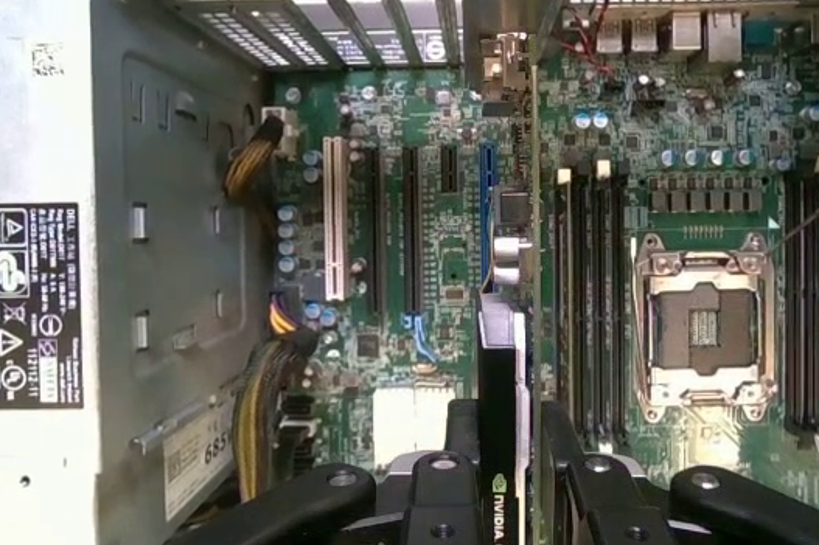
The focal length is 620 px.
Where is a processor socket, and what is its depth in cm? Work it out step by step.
Location: (703, 302)
Opposite edges: (704, 252), (706, 405)
Apparent size = √((706 − 704)² + (405 − 252)²) = 153 px
Actual size ≈ 8.2 cm
Depth = focal length × actual size / apparent size = 620 × 8.2 / 153 = 33.2 cm
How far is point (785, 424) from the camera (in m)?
0.328
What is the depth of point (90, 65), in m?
0.188
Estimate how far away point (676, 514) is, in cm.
10.9
